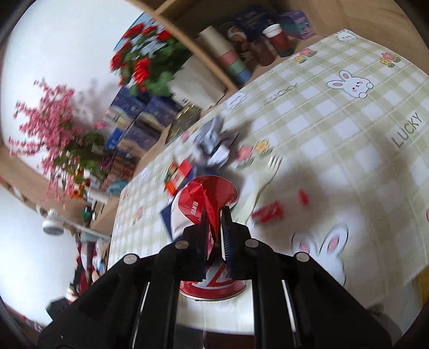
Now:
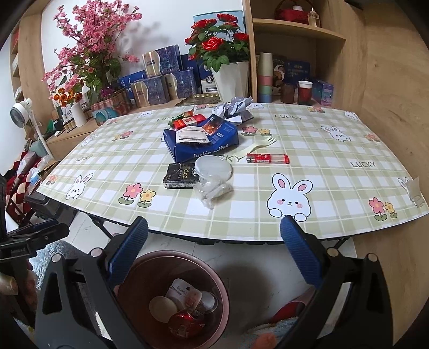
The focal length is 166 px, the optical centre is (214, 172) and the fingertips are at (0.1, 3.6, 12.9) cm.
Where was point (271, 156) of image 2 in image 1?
[280, 207]
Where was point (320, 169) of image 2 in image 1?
[355, 188]
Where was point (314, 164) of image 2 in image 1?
[344, 184]
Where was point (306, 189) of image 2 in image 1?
[338, 245]
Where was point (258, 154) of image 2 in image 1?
[263, 209]
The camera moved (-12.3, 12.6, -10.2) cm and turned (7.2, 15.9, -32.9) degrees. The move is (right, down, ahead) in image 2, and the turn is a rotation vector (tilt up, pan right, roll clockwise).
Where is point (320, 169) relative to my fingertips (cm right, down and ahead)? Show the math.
In image 1: (355, 188)
Lens distortion: too large to triangulate
Depth by eye: about 27.9 cm
Right of the camera: about 20.9 cm
Down from the camera: about -0.5 cm
Offset = (right, down, depth) - fingertips = (20.9, -0.5, 27.9) - (0.1, 3.6, 12.9) = (20.8, -4.1, 15.0) cm
Is that point where the fingertips would close? no
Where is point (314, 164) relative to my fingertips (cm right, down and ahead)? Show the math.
In image 1: (344, 184)
Lens distortion: too large to triangulate
Depth by eye: about 29.1 cm
Right of the camera: about 20.1 cm
Down from the camera: about -1.4 cm
Offset = (right, down, depth) - fingertips = (20.1, -1.4, 29.1) - (0.1, 3.6, 12.9) = (20.0, -5.0, 16.2) cm
Is that point where the fingertips would close? no
